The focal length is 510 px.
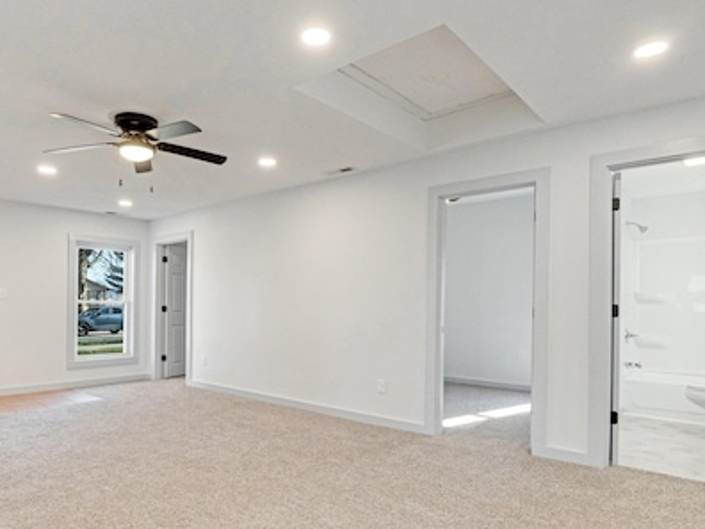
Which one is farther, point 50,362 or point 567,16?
point 50,362

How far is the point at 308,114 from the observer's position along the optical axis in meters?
3.72

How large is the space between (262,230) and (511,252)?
367 centimetres

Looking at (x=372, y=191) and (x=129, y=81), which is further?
(x=372, y=191)

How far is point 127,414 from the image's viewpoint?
5.03 m

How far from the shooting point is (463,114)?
4.46 meters

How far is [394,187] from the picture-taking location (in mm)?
5069

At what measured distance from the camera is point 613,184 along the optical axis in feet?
12.9

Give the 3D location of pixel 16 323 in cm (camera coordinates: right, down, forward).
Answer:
(-429, 75, 614)

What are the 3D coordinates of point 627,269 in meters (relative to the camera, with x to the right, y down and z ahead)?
(3.30, 0.10, 6.61)

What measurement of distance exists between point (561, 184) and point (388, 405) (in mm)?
2402

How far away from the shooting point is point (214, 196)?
6312mm

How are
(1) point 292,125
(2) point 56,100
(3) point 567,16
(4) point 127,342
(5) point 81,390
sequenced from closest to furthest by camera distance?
(3) point 567,16 → (2) point 56,100 → (1) point 292,125 → (5) point 81,390 → (4) point 127,342

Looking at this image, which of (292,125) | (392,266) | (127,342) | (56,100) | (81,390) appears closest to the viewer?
(56,100)

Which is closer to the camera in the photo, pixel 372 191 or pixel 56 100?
pixel 56 100

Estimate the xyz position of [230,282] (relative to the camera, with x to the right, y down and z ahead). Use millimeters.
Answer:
(-1601, 243, 6556)

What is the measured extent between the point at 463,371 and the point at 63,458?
5.76 metres

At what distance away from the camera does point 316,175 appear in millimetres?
5405

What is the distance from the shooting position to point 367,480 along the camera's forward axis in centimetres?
327

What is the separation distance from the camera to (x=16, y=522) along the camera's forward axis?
94.4 inches

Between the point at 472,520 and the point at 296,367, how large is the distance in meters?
3.27

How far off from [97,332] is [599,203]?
774 cm

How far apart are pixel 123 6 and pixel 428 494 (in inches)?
120
